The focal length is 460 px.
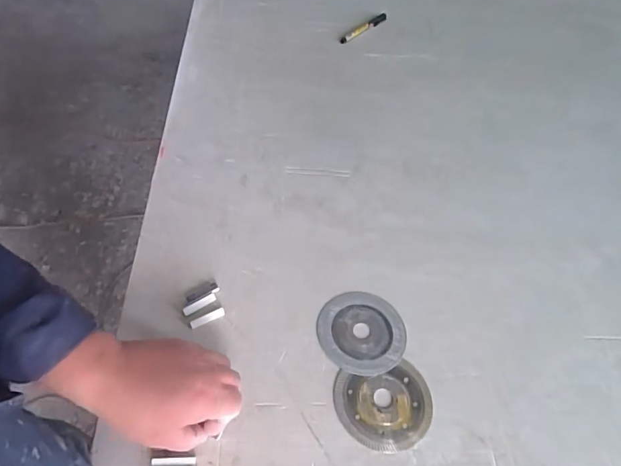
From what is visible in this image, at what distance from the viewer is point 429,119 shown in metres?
0.72

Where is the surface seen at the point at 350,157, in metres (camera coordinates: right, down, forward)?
(0.057, -0.109, 0.665)

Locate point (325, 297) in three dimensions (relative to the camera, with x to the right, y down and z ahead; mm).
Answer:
(16, 75, 531)

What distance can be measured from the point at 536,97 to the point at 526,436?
548 mm

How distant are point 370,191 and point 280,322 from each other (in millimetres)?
231

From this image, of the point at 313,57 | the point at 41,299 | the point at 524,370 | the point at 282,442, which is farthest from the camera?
the point at 313,57

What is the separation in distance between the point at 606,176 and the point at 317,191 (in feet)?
1.36

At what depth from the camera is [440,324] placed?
52.5 cm

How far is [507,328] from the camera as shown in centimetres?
52.9

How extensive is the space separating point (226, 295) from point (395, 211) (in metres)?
0.25

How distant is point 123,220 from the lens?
1643 mm

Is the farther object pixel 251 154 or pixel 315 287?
pixel 251 154

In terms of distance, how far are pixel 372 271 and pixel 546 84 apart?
496mm

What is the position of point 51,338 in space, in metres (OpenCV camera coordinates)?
(-0.196, 0.080, 0.335)

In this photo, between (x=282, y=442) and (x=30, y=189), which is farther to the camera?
(x=30, y=189)

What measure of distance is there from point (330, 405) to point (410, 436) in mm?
82

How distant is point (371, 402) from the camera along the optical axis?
0.47m

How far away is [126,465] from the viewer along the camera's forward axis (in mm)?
408

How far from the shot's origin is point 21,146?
187.6 cm

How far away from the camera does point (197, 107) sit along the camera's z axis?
0.70 m

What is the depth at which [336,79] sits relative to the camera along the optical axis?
76.7 centimetres

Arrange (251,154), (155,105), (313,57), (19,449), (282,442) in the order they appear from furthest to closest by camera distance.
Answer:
(155,105) → (313,57) → (251,154) → (282,442) → (19,449)

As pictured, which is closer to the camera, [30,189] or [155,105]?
[30,189]
